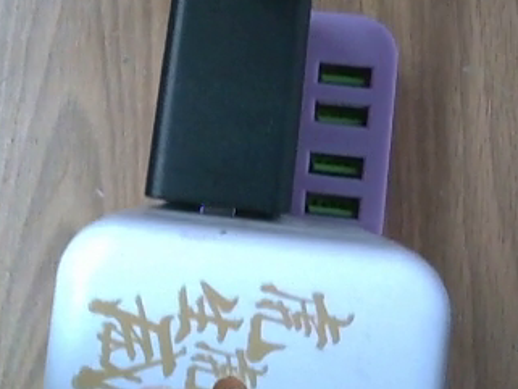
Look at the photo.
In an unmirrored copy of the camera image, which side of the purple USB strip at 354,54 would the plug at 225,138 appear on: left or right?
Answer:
left
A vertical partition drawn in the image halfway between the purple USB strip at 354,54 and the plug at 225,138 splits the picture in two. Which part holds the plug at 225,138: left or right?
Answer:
left
